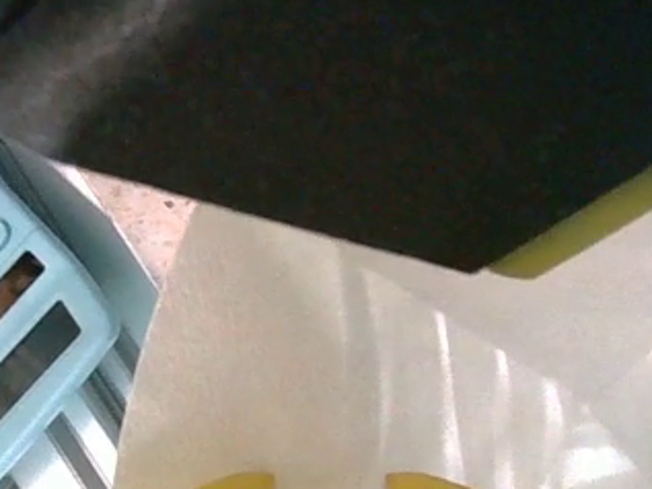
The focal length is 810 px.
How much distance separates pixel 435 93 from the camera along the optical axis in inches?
1.77

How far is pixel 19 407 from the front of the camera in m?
0.25

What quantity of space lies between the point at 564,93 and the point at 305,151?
0.01 metres

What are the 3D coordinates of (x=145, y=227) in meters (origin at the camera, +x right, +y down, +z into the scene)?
(-0.065, -0.007, 0.290)

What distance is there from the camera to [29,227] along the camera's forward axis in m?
0.27

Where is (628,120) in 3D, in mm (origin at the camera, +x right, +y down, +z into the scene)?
(18, -7, 48)

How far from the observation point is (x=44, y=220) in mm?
294

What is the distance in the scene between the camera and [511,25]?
42 mm

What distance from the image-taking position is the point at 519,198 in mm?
52

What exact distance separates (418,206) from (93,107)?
2.1 cm

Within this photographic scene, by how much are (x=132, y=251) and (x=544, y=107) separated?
0.26 meters

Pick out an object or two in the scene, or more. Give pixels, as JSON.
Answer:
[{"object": "filter", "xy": [315, 329]}]

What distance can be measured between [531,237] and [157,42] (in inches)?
1.11

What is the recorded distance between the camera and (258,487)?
8.6 cm

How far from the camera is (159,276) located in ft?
0.95
